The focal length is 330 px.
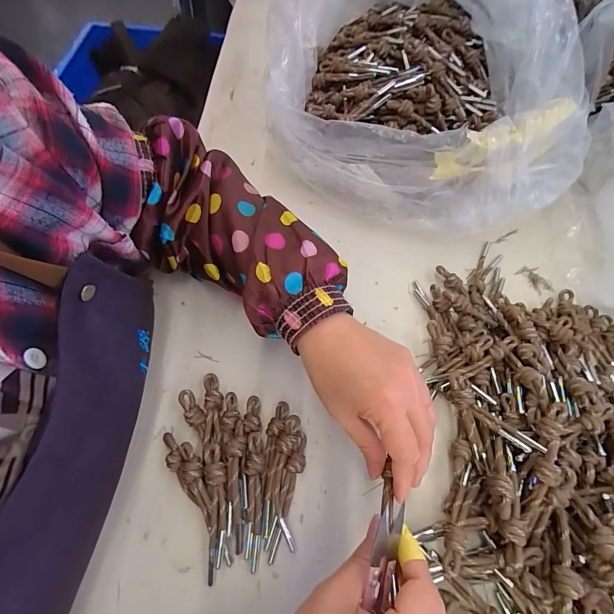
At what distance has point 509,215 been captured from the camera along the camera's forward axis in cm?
34.4

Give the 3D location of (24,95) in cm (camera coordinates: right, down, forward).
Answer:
(-16.4, -12.3, 18.9)

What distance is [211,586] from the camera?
23.7cm

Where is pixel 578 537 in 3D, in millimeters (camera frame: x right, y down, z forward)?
(199, 169, 238)

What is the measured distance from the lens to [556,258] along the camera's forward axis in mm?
382

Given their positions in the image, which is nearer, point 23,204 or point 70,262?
point 23,204

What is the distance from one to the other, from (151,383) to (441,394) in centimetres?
26.7

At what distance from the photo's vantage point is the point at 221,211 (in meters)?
0.278

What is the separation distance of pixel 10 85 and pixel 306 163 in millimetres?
270

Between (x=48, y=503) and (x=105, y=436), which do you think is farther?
(x=105, y=436)

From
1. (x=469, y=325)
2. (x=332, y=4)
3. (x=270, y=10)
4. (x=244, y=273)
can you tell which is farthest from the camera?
(x=332, y=4)

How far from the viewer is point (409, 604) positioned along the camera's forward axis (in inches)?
6.69

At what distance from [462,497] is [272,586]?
6.24 inches

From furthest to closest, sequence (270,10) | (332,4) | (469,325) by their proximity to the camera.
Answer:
(332,4), (270,10), (469,325)

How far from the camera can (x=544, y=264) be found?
38.0cm

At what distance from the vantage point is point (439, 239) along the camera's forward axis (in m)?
0.371

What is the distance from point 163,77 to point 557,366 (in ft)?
3.982

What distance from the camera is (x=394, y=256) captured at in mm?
386

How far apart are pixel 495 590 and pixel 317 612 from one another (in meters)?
0.163

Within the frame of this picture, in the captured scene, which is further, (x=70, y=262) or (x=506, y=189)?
(x=506, y=189)

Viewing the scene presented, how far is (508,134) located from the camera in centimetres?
29.7

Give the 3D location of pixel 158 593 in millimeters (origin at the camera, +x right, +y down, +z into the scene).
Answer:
(-106, 205, 233)

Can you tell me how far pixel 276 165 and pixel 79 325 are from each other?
299 millimetres
